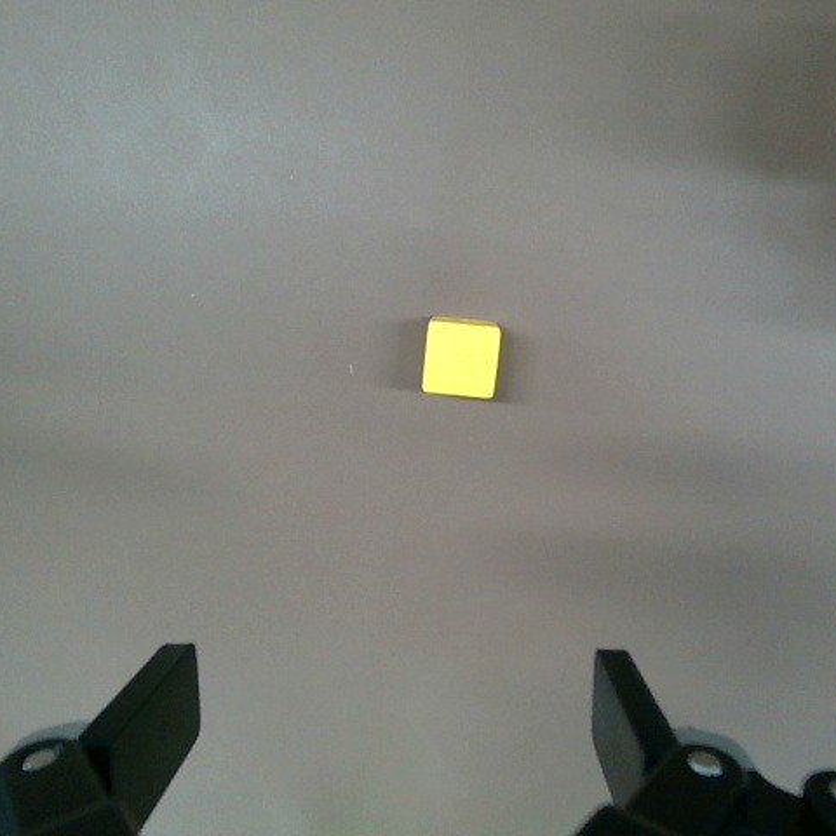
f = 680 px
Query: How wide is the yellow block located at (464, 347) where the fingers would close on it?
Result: 49 millimetres.
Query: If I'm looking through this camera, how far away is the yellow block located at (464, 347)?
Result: 458 millimetres.
